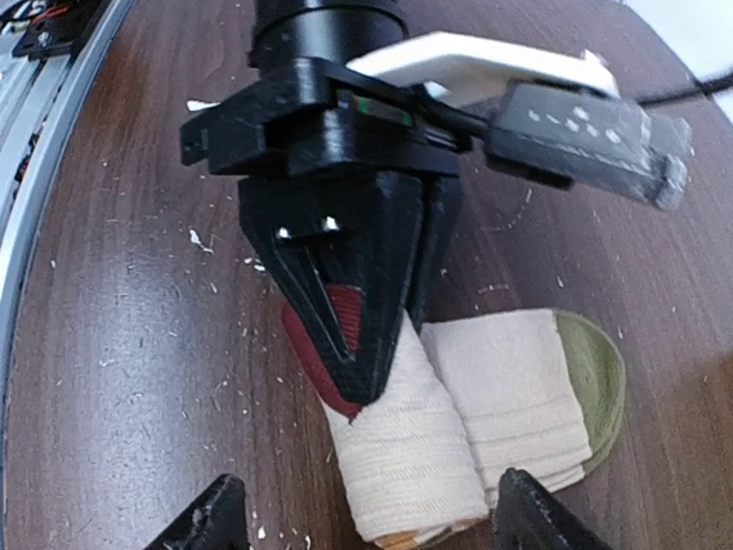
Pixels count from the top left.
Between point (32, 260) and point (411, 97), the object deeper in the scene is point (32, 260).
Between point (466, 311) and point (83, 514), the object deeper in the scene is point (466, 311).
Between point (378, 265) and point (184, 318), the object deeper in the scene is point (184, 318).
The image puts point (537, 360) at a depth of 195mm.
